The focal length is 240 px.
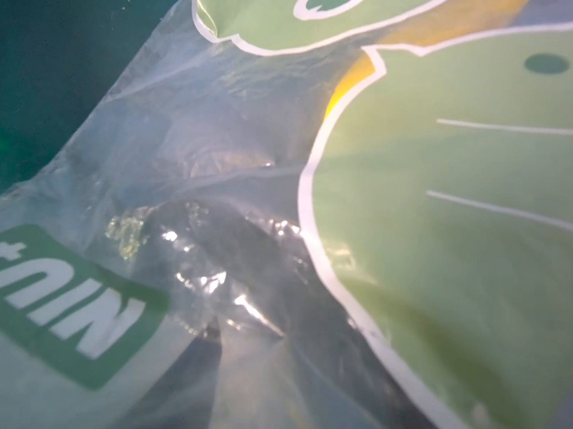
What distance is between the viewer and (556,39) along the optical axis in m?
0.095

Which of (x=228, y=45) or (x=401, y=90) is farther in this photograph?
(x=228, y=45)

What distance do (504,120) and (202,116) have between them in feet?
0.518

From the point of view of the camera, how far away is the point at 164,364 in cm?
11.3

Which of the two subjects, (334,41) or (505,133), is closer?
(505,133)

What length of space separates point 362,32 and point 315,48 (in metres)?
0.028

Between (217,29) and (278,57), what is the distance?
0.068 meters

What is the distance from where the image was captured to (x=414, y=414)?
0.079m

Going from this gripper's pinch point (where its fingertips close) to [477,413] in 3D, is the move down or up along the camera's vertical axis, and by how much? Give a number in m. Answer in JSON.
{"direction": "down", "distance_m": 0.019}

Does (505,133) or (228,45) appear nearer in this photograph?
(505,133)

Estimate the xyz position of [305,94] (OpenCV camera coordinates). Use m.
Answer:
(0.011, -0.065, 0.137)

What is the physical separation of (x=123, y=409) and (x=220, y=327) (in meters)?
0.044

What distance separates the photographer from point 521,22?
101 millimetres

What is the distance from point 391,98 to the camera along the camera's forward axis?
0.112 m

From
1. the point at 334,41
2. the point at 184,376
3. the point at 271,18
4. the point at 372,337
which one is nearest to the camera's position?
the point at 184,376

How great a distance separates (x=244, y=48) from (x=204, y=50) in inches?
1.48

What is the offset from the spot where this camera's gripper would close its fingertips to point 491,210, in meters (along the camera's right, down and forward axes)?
(0.084, -0.049, 0.003)

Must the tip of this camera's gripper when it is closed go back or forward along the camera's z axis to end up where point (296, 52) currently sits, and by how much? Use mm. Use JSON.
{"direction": "forward", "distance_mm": 54}

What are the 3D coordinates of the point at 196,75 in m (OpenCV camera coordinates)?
(-0.066, -0.095, 0.175)

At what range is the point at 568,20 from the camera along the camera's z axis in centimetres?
9.5

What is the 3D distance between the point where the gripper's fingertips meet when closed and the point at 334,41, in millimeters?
155

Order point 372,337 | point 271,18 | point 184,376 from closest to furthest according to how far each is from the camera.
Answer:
1. point 184,376
2. point 372,337
3. point 271,18

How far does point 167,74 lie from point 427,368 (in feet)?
0.771

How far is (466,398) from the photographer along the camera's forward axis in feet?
0.292

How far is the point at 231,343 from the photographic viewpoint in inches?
4.52

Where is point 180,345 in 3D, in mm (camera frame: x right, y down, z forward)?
(-53, 61, 124)

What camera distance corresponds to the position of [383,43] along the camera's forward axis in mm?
125
